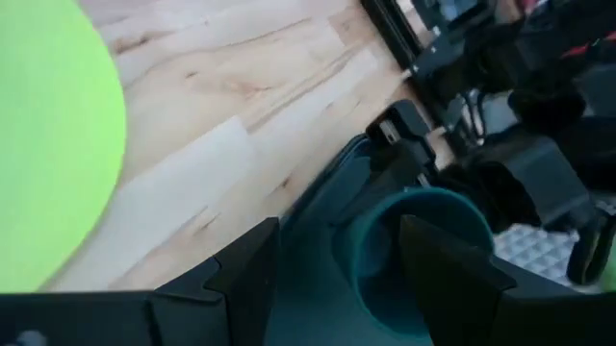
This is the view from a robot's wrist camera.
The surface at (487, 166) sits 209 mm from the camera.
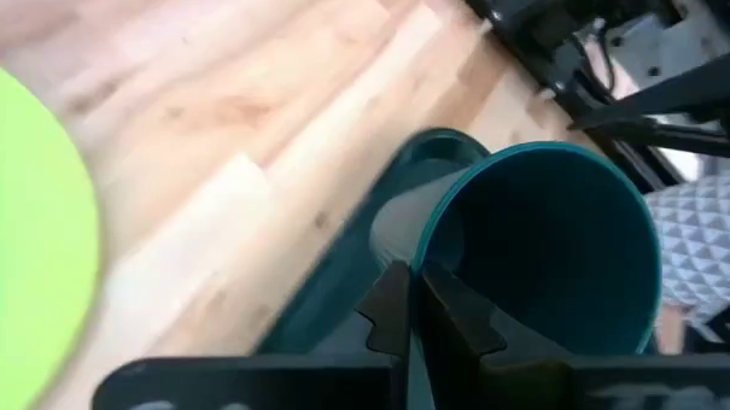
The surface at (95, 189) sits 232 mm from the camera.
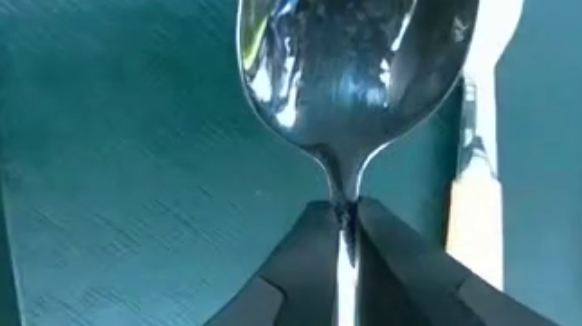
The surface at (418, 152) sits 139 mm from the camera.
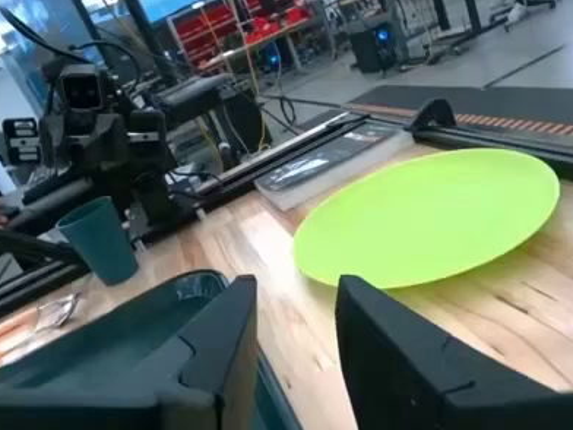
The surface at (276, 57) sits 4367 mm from the camera.
